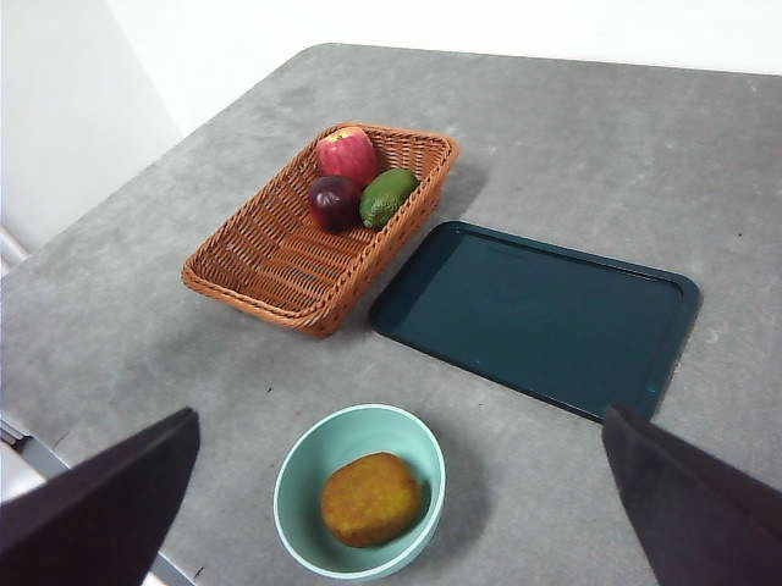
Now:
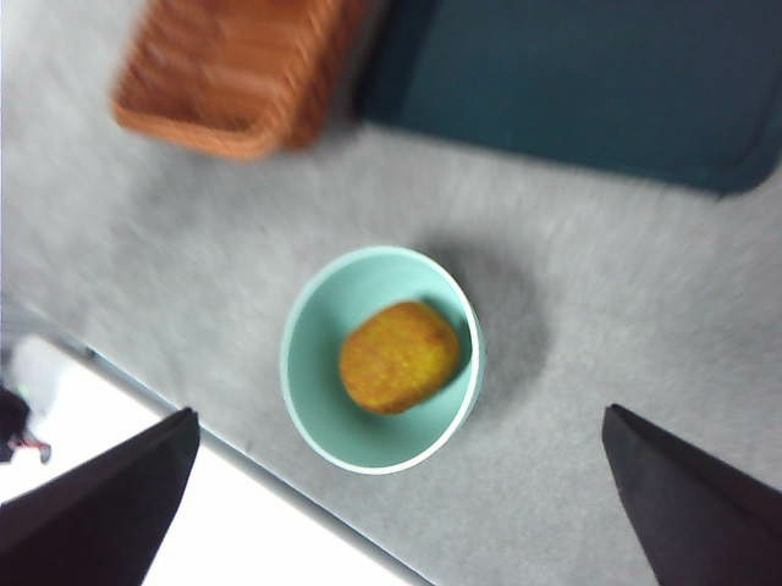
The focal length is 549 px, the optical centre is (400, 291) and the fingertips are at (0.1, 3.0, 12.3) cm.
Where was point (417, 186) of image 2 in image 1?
[405, 380]
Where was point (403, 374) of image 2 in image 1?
[377, 505]
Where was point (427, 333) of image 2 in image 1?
[402, 477]
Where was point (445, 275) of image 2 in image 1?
[427, 431]
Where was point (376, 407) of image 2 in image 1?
[347, 531]
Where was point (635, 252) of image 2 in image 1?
[557, 456]
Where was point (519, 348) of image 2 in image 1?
[465, 514]
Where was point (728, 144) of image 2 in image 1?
[622, 397]
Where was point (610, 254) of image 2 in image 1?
[539, 454]
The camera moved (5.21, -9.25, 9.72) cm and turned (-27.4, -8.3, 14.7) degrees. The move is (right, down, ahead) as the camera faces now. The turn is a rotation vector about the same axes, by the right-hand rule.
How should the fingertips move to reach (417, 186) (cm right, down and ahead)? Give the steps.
In image 1: (405, 380)
Lens distortion: small
Corrected for the turn = (405, 380) rotated by (27.4, 8.3, -14.7) degrees = (476, 97)
Disparity in y = 97 - 186 = -89 px
Pixels from centre = 97 - 291 = -194 px
Depth = (focal length * move down - pixels from centre * move ahead) / disparity = (549 * (-9.25) - (-194) * 9.72) / (-89) = (-5078.25 - (-1885.68)) / (-89) = -3192.57 / (-89) = 35.9 cm
Right of the camera = (x - centre x) * depth / focal length = (417 - 400) * 35.9 / 549 = 1.1 cm
Down from the camera = (y - centre y) * depth / focal length = (186 - 291) * 35.9 / 549 = -6.9 cm
Offset = (right, down, depth) - fingertips = (1.1, -6.9, 35.9) - (0.1, 3.0, 12.3) = (1.0, -9.9, 23.6) cm
Between the fingers? no
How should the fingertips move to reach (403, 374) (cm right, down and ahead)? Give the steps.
In image 1: (377, 505)
Lens distortion: small
Corrected for the turn = (377, 505) rotated by (27.4, 8.3, -14.7) degrees = (476, 224)
Disparity in y = 224 - 374 = -150 px
Pixels from centre = 224 - 291 = -67 px
Depth = (focal length * move down - pixels from centre * move ahead) / disparity = (549 * (-9.25) - (-67) * 9.72) / (-150) = (-5078.25 - (-651.24)) / (-150) = -4427.01 / (-150) = 29.5 cm
Right of the camera = (x - centre x) * depth / focal length = (403 - 400) * 29.5 / 549 = 0.2 cm
Down from the camera = (y - centre y) * depth / focal length = (374 - 291) * 29.5 / 549 = 4.5 cm
Offset = (right, down, depth) - fingertips = (0.2, 4.5, 29.5) - (0.1, 3.0, 12.3) = (0.1, 1.5, 17.2) cm
Between the fingers? no
